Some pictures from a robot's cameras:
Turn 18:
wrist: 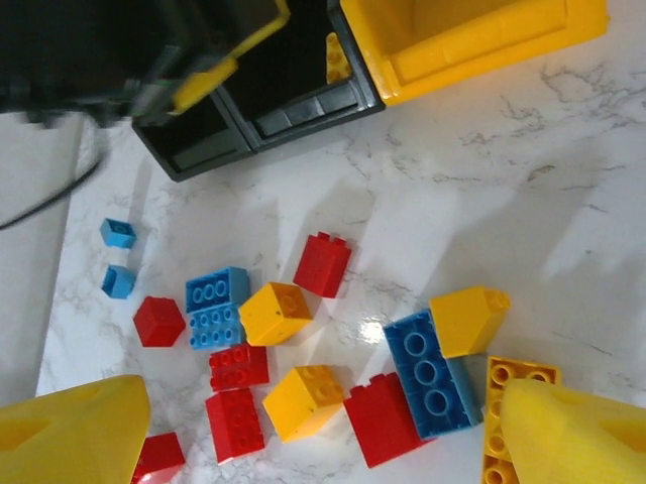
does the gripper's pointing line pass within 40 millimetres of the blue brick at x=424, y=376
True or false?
false
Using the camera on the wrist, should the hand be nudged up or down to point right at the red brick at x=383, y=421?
down
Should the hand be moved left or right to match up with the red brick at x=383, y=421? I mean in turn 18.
right
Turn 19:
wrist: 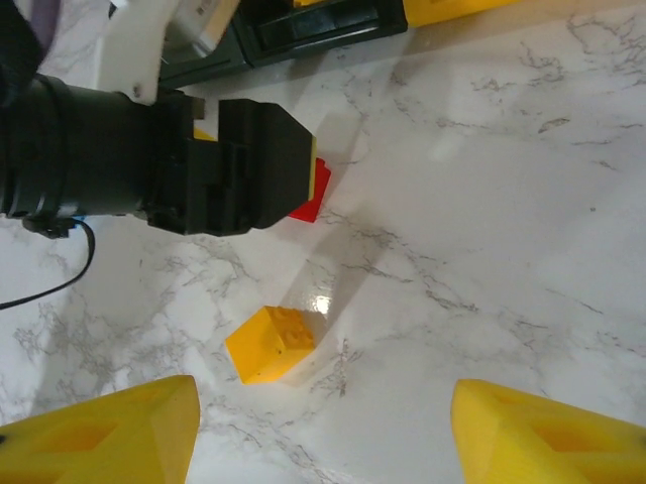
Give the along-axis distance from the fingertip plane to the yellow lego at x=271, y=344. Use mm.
117
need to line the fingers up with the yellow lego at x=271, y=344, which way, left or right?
left
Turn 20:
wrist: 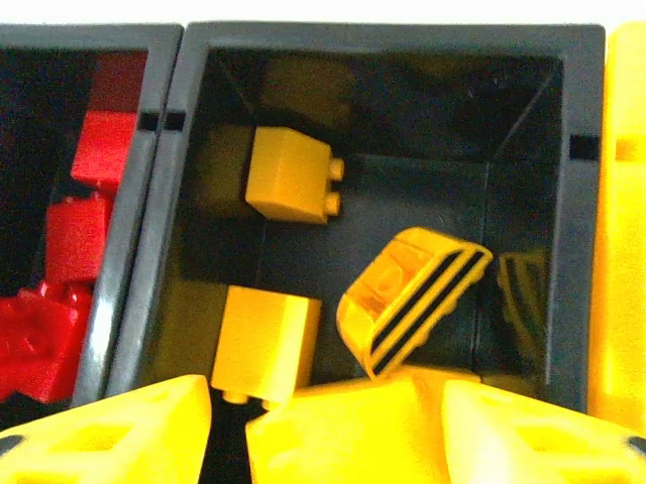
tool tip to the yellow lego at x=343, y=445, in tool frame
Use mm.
right: 6, down: 38 and forward: 18
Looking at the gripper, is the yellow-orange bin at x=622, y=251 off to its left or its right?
right
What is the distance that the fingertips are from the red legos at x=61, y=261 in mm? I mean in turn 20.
155
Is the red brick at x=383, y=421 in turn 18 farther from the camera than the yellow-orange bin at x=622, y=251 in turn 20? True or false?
true
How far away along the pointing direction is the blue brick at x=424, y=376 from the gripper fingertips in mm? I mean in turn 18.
100
